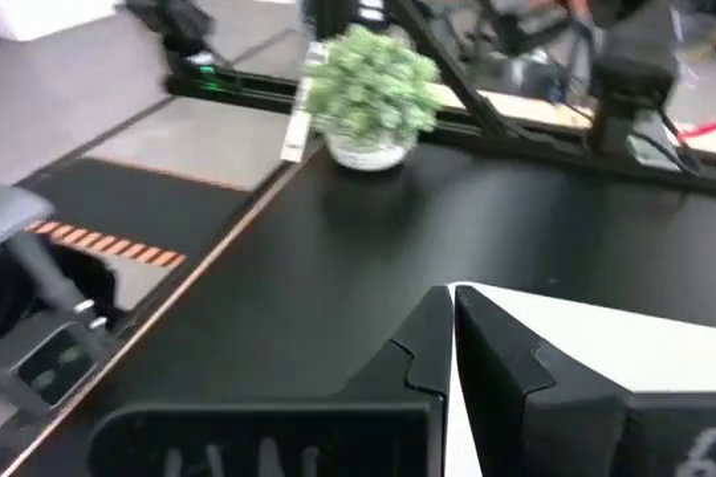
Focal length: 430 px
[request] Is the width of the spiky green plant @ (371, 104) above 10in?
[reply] no
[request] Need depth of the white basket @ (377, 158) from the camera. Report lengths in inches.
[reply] 21
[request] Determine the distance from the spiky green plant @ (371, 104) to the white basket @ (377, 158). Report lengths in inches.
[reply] 3
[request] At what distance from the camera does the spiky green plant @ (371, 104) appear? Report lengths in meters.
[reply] 0.48
